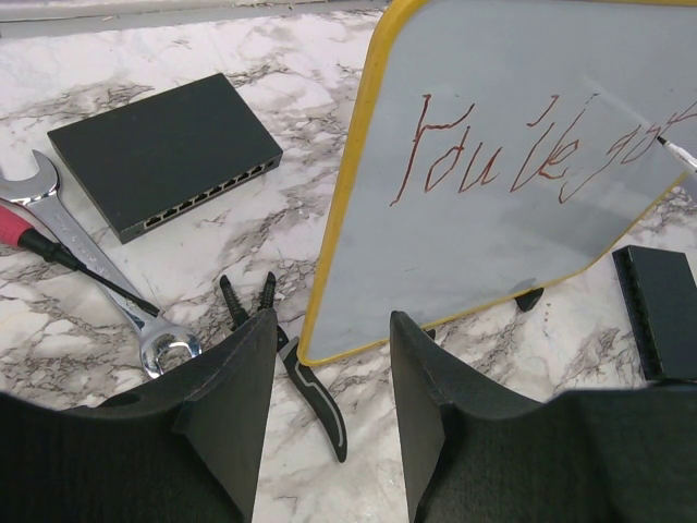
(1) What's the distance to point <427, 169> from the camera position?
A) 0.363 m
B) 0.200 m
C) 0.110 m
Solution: B)
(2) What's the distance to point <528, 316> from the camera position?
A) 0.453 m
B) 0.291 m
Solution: A)
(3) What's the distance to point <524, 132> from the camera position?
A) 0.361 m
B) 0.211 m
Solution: B)
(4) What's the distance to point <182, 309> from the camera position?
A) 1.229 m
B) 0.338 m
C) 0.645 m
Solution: B)
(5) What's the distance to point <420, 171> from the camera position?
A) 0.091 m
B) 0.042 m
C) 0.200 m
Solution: C)
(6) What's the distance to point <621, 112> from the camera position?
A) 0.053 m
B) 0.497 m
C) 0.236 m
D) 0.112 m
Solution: C)
